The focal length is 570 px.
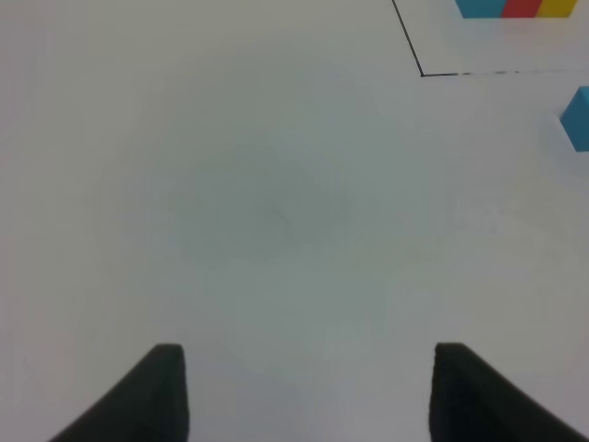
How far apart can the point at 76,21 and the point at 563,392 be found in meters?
0.52

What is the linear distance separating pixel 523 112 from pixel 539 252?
156mm

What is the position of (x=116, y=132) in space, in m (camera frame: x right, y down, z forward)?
(-0.148, -0.074, 0.474)

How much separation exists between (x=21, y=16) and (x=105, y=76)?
12.3 cm

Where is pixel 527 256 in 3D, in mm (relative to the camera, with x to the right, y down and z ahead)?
(177, 27, 434)

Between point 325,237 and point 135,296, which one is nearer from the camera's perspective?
point 135,296

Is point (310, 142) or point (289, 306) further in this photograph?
point (310, 142)

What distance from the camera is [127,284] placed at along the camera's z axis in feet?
1.29

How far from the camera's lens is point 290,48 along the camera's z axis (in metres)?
0.56

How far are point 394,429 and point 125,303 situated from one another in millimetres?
192

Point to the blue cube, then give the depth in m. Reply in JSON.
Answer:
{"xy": [581, 119], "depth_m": 0.496}

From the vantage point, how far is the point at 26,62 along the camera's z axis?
0.51 meters

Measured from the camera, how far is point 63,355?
0.36 meters

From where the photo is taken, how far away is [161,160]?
46.1cm

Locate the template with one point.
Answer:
(518,7)

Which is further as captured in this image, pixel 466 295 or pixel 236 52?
pixel 236 52

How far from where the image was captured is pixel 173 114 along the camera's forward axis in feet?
1.61

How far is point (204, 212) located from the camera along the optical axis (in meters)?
0.43

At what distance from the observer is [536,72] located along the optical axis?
0.56 m
